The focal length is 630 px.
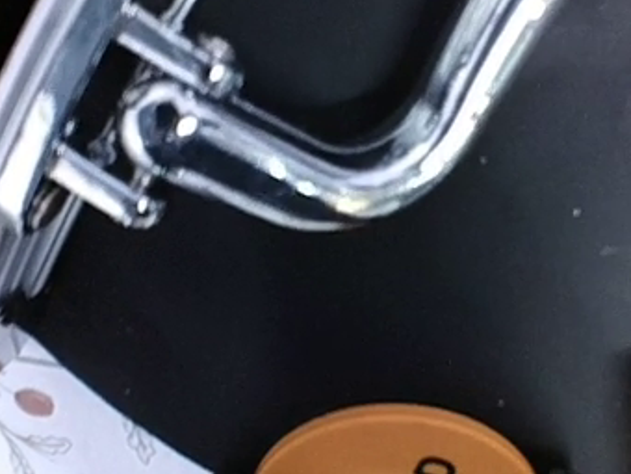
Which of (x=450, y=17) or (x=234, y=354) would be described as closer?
(x=450, y=17)

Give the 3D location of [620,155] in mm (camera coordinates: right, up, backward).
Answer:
(40, 11, -77)

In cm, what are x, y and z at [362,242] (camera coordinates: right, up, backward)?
(0.6, -0.1, -8.4)

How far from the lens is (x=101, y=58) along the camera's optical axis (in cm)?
5.3

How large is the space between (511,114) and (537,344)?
33mm

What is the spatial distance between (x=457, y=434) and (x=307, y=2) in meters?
0.062

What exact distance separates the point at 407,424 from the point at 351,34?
0.053 metres

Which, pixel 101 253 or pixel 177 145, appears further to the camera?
pixel 101 253

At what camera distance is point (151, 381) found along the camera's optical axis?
95 mm

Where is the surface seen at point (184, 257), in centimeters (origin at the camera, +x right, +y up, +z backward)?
(-1.9, -0.3, -8.9)

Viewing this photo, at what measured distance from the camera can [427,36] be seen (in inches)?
2.94

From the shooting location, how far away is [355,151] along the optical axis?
2.84 inches

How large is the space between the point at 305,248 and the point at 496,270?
0.086 ft

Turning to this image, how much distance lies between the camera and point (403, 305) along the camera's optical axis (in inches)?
3.39

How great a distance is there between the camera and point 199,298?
9.0 cm

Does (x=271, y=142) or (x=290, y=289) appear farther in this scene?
(x=290, y=289)

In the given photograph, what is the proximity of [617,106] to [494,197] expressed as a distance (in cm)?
2.1

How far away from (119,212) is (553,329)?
6.0 centimetres

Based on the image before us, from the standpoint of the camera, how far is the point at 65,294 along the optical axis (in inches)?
3.68

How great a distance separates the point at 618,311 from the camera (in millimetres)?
82

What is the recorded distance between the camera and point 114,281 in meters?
0.091
